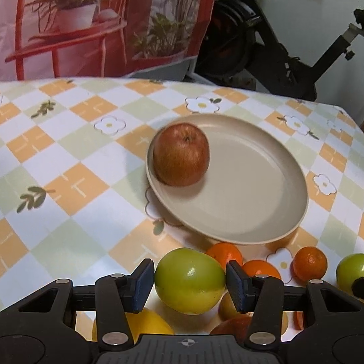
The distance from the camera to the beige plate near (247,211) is 0.274 metres.
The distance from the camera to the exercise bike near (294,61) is 0.878 metres.
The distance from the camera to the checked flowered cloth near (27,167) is 0.254 metres.
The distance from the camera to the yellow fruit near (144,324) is 0.143 metres.
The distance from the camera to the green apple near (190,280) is 0.138 metres.
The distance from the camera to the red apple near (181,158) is 0.237 metres.
